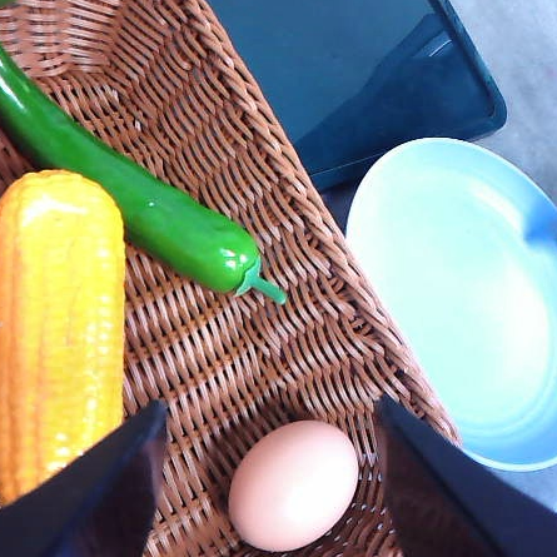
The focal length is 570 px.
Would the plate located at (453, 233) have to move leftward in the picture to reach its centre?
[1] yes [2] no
1
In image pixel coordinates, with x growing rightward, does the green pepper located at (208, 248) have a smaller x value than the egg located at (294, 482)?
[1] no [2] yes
2
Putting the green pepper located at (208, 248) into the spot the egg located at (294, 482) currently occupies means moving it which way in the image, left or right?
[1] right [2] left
1
